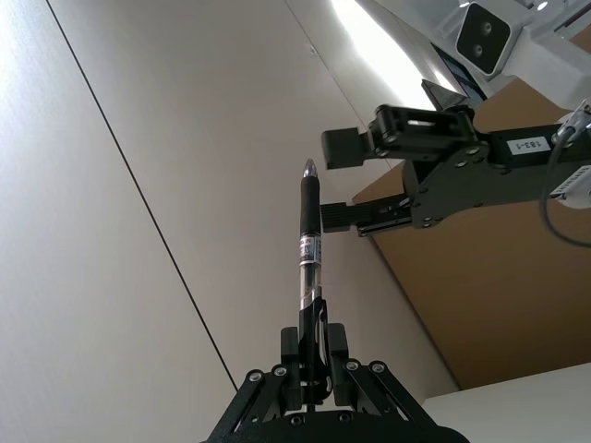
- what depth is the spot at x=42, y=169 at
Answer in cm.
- 52.1 centimetres.
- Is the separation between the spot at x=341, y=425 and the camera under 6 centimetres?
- Nope.
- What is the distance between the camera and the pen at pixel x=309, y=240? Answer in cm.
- 20.5 centimetres.
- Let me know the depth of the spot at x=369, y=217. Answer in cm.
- 25.0 centimetres.
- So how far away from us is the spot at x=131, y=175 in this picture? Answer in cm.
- 61.1 centimetres.
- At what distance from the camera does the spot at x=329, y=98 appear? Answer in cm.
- 129.2 centimetres.
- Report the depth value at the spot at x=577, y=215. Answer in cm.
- 71.8 centimetres.
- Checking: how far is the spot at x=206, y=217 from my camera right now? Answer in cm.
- 67.2 centimetres.
